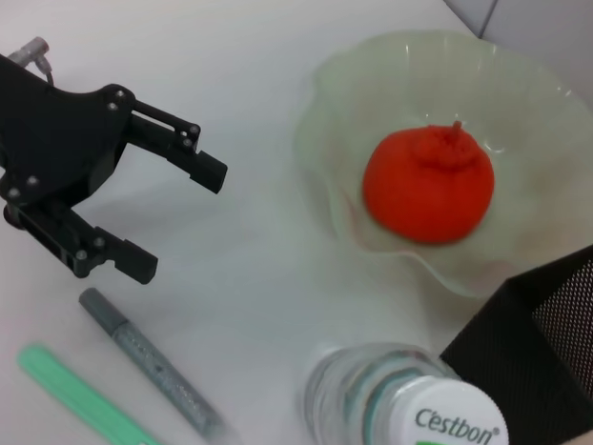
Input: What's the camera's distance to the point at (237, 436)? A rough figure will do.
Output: approximately 33cm
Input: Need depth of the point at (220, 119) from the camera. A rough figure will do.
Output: approximately 46cm
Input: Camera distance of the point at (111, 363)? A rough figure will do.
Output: approximately 35cm
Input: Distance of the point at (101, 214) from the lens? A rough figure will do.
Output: approximately 40cm
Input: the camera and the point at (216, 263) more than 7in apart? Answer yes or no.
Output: yes
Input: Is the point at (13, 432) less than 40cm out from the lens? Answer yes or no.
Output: yes
